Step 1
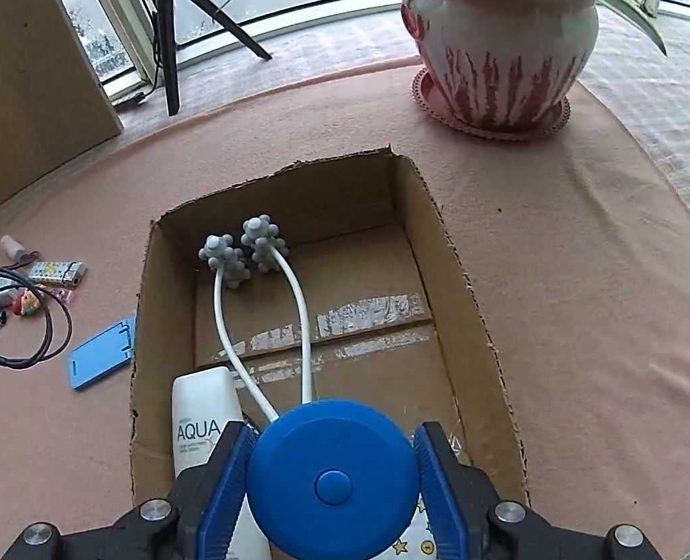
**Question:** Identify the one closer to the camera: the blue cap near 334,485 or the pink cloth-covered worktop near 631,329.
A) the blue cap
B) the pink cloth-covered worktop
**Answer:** A) the blue cap

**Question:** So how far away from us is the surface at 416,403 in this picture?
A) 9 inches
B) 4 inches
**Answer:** A) 9 inches

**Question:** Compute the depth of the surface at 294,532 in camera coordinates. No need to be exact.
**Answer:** 4 inches.

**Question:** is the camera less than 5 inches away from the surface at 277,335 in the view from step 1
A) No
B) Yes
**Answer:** A) No

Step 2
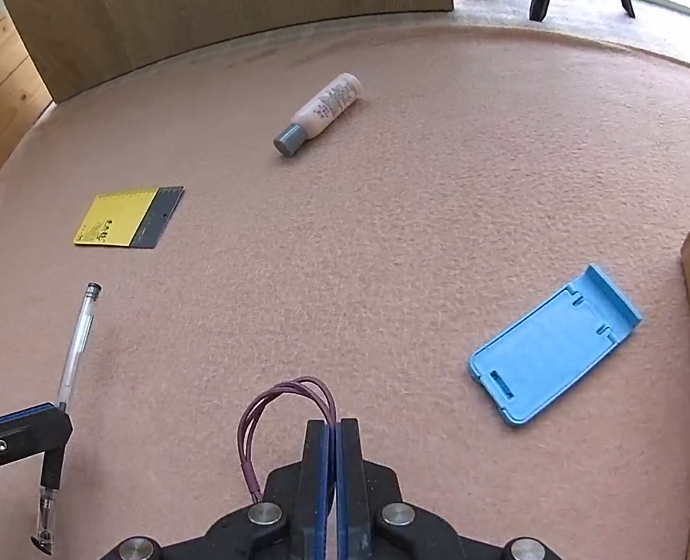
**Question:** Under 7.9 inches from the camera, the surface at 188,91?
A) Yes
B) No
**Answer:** B) No

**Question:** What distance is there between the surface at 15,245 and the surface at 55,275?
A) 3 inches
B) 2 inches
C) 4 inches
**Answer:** C) 4 inches

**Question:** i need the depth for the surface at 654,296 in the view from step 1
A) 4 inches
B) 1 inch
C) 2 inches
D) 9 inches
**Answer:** D) 9 inches

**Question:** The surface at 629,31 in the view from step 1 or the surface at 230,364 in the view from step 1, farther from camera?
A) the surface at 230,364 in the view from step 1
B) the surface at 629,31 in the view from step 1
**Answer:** B) the surface at 629,31 in the view from step 1

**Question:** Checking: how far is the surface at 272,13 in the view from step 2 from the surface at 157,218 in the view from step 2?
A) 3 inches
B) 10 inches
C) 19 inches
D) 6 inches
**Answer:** B) 10 inches

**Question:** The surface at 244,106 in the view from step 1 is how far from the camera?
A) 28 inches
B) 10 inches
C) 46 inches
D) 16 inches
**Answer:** D) 16 inches

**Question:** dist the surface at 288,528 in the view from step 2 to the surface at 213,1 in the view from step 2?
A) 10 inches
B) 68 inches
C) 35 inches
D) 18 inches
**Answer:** D) 18 inches

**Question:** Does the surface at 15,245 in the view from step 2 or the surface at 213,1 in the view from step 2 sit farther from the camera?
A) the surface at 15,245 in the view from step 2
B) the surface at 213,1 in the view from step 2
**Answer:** B) the surface at 213,1 in the view from step 2

